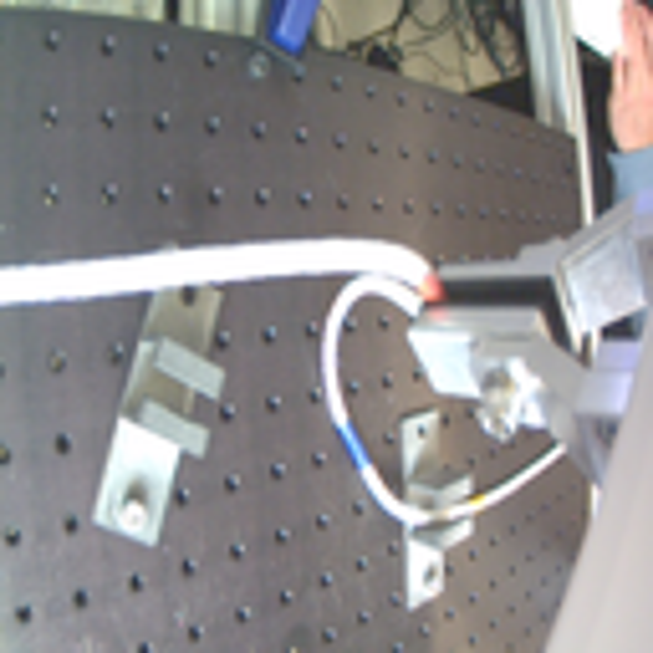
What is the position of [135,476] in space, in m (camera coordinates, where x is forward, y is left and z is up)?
(0.207, 0.076, -0.047)

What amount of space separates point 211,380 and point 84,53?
115 mm

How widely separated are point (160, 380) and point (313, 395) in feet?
0.280

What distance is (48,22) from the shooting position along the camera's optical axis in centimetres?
18.8

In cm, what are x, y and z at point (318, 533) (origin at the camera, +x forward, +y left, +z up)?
(26.4, 0.2, -7.9)

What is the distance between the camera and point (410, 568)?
0.988 feet

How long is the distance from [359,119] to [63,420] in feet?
0.626

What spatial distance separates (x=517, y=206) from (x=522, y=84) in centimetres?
42.0

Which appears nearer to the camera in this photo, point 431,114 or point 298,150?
point 298,150

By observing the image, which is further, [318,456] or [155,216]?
[318,456]

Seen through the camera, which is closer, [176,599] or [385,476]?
[176,599]

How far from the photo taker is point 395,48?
103.3 centimetres

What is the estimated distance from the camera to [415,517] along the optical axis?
29.4 centimetres

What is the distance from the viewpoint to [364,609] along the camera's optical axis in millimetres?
282

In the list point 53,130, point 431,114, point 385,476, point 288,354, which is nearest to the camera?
point 53,130

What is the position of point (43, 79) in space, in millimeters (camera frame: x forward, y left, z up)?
(187, 111, 74)

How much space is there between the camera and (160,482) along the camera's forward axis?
0.213 m

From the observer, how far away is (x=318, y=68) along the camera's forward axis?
270 mm

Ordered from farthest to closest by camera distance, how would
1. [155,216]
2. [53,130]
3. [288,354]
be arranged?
1. [288,354]
2. [155,216]
3. [53,130]

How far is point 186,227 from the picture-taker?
0.740 feet

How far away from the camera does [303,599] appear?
10.16 inches

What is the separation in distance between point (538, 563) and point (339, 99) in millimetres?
310

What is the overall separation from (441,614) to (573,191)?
0.299 meters
